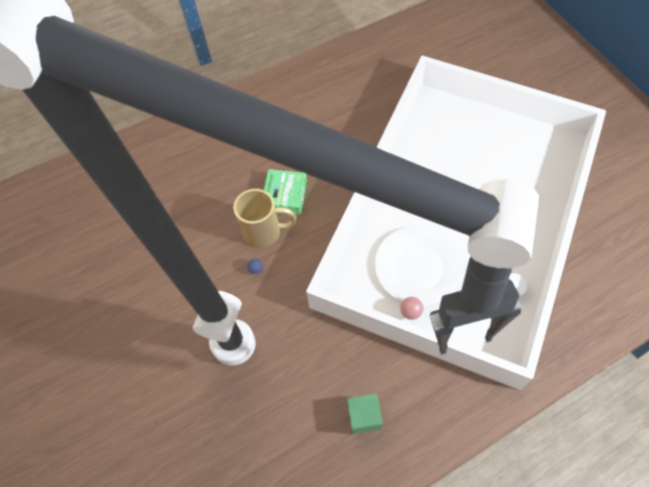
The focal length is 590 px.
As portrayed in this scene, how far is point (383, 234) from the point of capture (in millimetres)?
1153

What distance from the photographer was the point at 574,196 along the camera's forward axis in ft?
3.619

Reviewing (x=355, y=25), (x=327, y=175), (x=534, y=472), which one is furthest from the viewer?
(x=355, y=25)

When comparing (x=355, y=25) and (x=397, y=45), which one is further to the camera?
(x=355, y=25)

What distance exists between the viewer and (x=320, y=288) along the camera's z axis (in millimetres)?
1069

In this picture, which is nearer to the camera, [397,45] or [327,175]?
[327,175]

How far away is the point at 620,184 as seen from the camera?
1186mm

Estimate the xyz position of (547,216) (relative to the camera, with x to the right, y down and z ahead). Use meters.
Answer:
(0.443, -0.054, 1.155)

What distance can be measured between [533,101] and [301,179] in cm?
51.9

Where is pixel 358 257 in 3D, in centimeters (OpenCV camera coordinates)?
(6.5, 2.6, 113.3)

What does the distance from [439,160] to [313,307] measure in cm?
41.7

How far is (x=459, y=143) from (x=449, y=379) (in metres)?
0.511

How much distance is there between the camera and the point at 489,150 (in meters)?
1.236

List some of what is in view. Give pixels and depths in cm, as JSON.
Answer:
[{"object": "ball", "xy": [412, 307], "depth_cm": 102.5}, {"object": "block", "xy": [365, 414], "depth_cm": 95.0}, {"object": "plate", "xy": [419, 264], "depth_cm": 111.6}, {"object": "mug", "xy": [257, 210], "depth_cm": 116.4}]

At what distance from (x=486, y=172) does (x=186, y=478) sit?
80.3 centimetres

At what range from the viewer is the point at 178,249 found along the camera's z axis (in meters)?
0.722

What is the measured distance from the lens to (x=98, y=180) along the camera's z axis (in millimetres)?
580

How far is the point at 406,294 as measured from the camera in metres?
1.079
